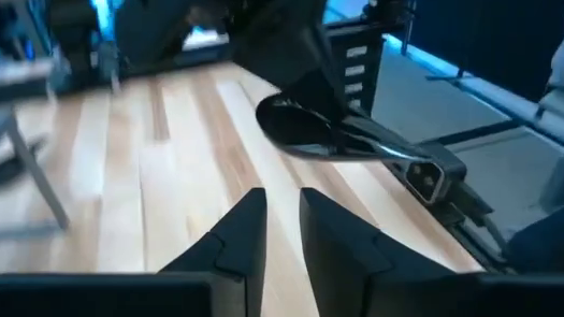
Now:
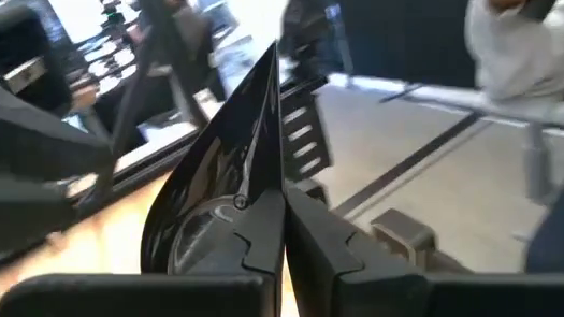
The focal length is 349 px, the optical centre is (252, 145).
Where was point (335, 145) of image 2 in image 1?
hidden
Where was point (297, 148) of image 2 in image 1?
[347, 83]
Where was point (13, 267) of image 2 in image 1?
[74, 99]
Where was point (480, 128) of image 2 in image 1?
[518, 135]
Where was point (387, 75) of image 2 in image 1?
[442, 55]
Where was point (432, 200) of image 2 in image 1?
hidden
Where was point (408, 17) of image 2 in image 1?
out of view
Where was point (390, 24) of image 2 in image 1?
[473, 0]
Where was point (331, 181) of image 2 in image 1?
hidden
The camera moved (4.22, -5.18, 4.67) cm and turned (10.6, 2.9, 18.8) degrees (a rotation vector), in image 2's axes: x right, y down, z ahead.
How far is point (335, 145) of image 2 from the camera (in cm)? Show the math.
Match in image 1: hidden, so can't triangulate
Estimated depth ≈ 210.8 cm
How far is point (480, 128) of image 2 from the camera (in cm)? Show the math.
Match in image 1: (518, 135)
Lens distortion: small
Without the rotation = (518, 135) rotated by (-10.6, -2.9, -18.8) degrees = (483, 119)
Disparity in y = 119 - 128 = -9 px, too small to triangulate
Estimated depth ≈ 179.2 cm
